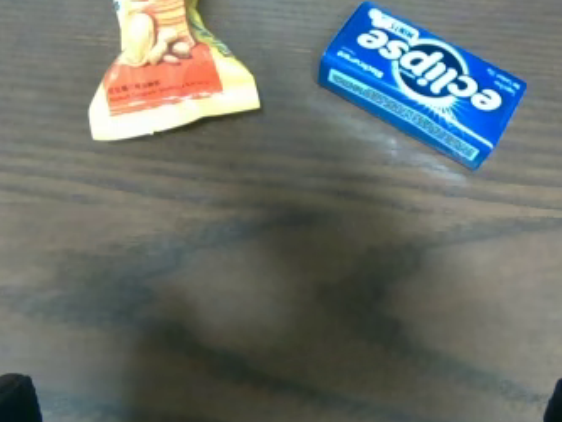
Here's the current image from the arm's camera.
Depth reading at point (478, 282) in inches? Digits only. 8.1
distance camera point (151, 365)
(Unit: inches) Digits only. 7.6
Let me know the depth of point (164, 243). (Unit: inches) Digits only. 8.2
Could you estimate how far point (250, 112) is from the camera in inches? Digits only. 9.2
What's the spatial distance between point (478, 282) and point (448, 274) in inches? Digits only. 0.5
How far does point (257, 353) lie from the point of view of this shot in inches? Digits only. 7.7
